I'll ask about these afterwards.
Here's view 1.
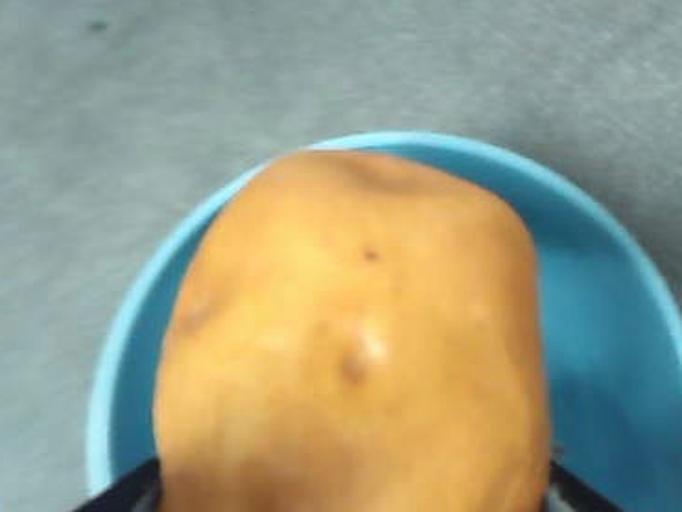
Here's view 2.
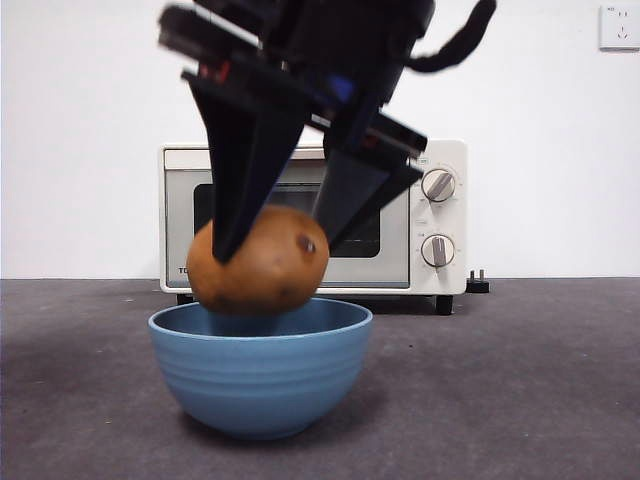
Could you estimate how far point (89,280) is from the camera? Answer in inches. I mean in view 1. 9.1 inches, roughly.
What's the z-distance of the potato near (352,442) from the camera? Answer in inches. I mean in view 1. Approximately 3.8 inches.
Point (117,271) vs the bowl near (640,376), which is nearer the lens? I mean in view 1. The bowl near (640,376), by the look of it.
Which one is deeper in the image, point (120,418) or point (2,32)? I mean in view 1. It's point (2,32).
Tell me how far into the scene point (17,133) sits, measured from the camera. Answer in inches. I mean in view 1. Looks like 9.5 inches.
